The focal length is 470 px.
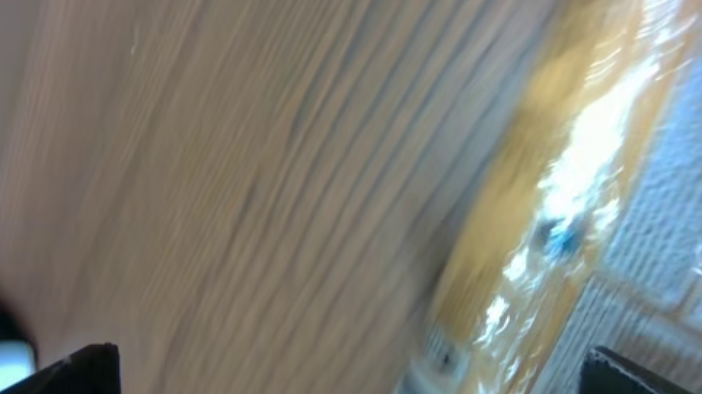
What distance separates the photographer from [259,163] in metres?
0.226

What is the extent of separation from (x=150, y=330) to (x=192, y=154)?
0.112 m

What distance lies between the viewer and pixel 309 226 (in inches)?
8.29

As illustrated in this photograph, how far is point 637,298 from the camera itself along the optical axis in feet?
0.464

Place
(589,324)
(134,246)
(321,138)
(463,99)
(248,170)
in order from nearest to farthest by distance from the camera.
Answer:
(589,324)
(463,99)
(321,138)
(248,170)
(134,246)

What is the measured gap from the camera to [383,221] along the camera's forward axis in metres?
0.189

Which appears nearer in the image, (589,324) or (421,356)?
(589,324)

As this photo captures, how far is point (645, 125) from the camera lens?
13.2cm

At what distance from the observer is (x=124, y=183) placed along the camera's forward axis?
28.9 cm

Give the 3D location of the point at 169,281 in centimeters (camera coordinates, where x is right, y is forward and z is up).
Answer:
(-10.4, 26.8, -4.8)

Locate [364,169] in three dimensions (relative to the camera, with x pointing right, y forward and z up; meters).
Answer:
(0.006, 0.193, 0.011)

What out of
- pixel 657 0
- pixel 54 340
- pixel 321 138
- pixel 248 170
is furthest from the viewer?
pixel 54 340

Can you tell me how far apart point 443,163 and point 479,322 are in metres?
0.058

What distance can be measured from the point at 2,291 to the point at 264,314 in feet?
1.006

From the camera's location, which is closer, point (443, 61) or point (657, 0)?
point (657, 0)

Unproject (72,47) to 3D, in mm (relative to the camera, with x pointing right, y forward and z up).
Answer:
(-190, 318, 102)

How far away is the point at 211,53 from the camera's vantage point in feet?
0.793

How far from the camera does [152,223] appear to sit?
274 mm

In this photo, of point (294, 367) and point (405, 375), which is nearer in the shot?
point (405, 375)

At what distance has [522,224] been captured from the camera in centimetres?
15.3

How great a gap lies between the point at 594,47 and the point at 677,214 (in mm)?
53

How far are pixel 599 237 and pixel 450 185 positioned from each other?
0.171 feet

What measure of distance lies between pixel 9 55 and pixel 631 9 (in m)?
0.414
